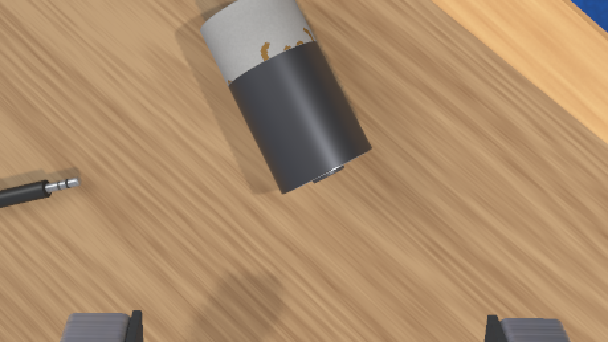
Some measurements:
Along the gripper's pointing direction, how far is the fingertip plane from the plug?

5.7 in

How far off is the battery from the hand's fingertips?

4.4 in

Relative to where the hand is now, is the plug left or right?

left

